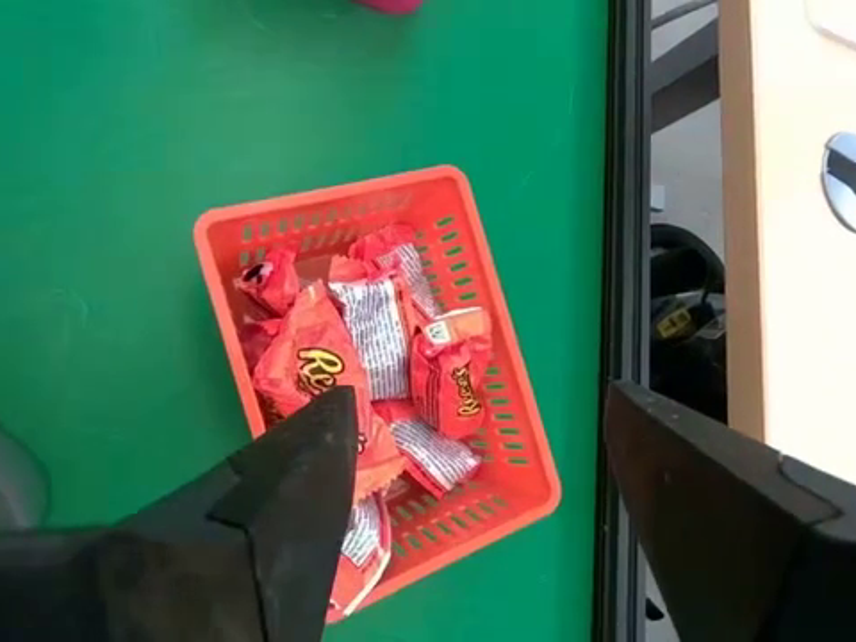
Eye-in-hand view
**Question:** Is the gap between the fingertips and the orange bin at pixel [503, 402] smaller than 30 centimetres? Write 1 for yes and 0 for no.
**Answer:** 1

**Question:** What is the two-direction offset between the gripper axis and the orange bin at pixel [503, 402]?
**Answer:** 2.6 centimetres to the right / 6.9 centimetres down

